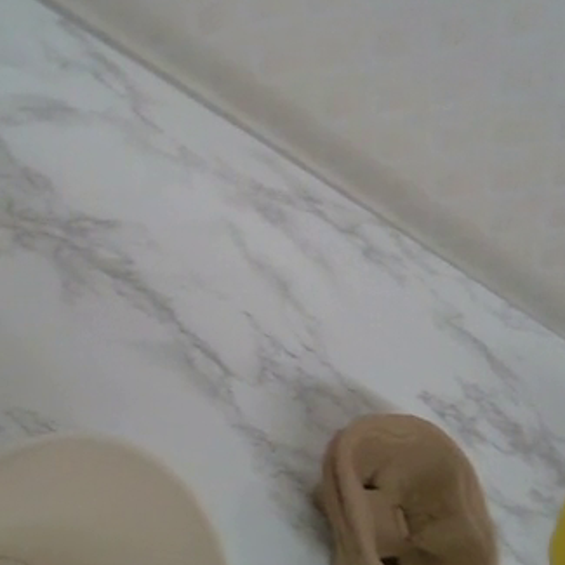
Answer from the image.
Looking down the gripper's axis, the fingertips are behind the brown pulp cup carrier by 9.8 inches.
Compared with the fingertips, the brown pulp cup carrier sits off to the side by 4.6 inches right.
